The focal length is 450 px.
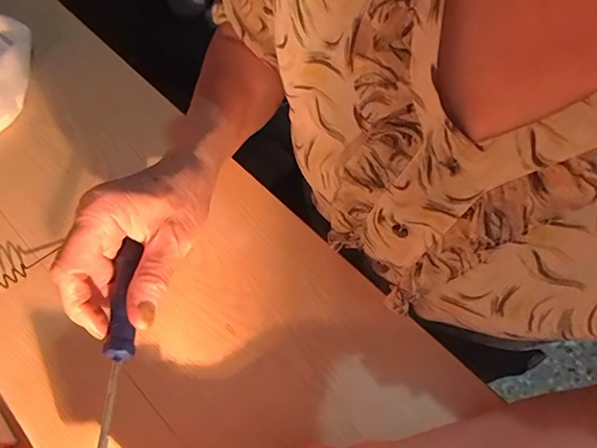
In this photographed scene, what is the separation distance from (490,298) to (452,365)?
99 mm

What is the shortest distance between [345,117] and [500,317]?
0.157m

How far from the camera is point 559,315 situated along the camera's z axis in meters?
0.256

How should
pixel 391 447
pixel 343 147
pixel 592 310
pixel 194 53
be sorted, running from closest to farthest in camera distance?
1. pixel 592 310
2. pixel 391 447
3. pixel 343 147
4. pixel 194 53

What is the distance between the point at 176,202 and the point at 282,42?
0.123 m

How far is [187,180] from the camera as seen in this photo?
30.5cm

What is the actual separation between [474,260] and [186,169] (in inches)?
7.61

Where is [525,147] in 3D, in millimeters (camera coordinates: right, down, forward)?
(105, -34, 222)

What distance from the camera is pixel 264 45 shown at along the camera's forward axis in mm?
415

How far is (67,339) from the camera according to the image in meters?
0.351

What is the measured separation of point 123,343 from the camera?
10.08 inches

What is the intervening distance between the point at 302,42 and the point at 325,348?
221 mm

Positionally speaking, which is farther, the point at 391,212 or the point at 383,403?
the point at 383,403

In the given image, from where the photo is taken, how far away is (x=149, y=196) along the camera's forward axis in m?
0.280

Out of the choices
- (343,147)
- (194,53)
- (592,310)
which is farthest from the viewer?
(194,53)

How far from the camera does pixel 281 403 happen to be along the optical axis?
1.088 feet

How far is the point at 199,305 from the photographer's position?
1.210ft

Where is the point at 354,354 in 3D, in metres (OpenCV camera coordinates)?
(0.044, 0.104, 0.352)

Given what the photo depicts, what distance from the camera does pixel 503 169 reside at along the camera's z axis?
0.771 feet

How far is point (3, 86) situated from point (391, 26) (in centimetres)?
38.9

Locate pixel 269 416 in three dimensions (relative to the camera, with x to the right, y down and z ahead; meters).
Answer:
(-0.022, 0.145, 0.326)

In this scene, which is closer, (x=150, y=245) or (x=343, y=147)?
(x=150, y=245)

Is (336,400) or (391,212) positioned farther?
(336,400)
